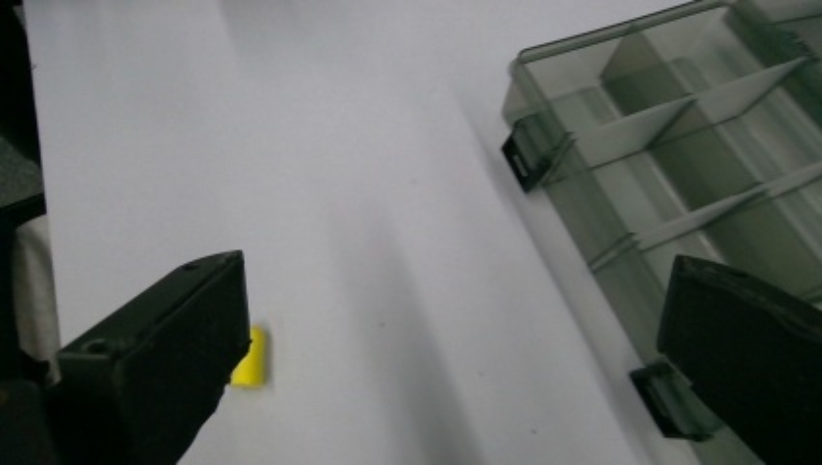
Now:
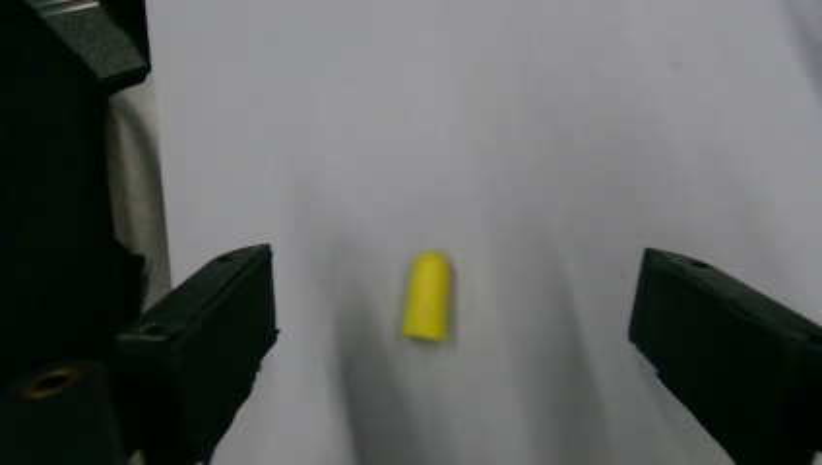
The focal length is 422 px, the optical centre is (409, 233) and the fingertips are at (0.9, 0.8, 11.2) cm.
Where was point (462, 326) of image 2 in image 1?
[277, 375]
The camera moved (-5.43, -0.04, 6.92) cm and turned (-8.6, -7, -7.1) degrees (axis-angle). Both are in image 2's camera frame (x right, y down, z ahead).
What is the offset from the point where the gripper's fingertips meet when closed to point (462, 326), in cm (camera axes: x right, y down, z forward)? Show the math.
In image 1: (277, 375)
Lens distortion: small
Without the rotation = (277, 375) rotated by (8.6, 7, 7.1) degrees = (324, 291)
Parallax in x = 324 − 462 = -138 px
Pixels from centre = 324 − 409 = -85 px
Depth = (focal length × move right − pixels from centre × move ahead) ÷ parallax = (422 × (-5.43) − (-85) × 6.92) ÷ (-138) = (-2291.46 − (-588.2)) ÷ (-138) = -1703.26 ÷ (-138) = 12.3 cm
Right of the camera = (x − centre x) × depth ÷ focal length = (462 − 409) × 12.3 ÷ 422 = 1.5 cm
Down from the camera = (y − centre y) × depth ÷ focal length = (326 − 233) × 12.3 ÷ 422 = 2.7 cm
From the fingertips = (right, down, depth) − fingertips = (1.5, 2.7, 12.3) − (0.9, 0.8, 11.2) = (0.6, 1.9, 1.1) cm
Between the fingers? no
